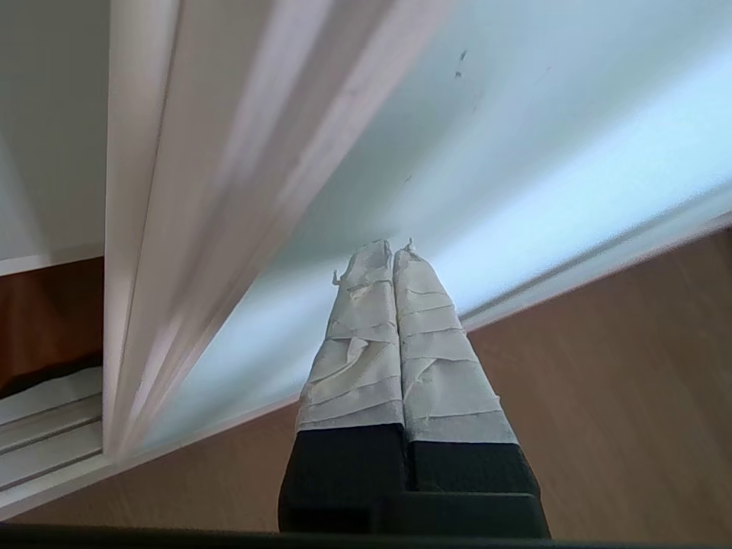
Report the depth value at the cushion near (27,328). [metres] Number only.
0.535
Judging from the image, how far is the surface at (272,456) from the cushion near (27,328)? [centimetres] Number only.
41.9
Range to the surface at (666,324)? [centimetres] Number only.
147.3
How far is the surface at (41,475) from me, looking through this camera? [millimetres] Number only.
586
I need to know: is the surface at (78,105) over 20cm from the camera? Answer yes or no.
Yes.
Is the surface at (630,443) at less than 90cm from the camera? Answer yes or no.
No.
